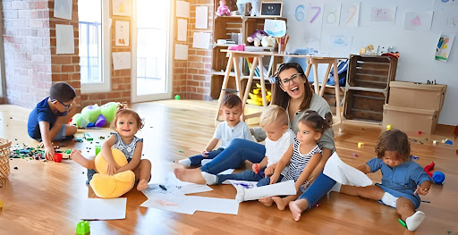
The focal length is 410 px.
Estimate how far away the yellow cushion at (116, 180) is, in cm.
193.3
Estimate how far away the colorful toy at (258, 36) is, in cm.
512.1
